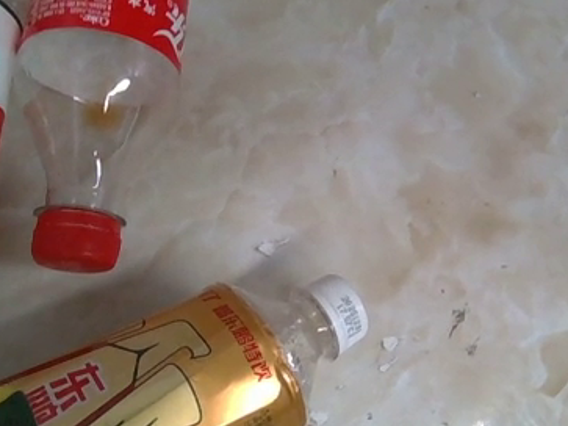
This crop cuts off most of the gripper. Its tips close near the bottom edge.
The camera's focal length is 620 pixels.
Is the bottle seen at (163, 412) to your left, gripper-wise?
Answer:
Yes.
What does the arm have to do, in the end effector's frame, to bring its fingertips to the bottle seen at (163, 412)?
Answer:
5.4cm left, 6.8cm down, 7.0cm forward.
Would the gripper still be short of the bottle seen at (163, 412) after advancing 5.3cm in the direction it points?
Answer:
Yes.
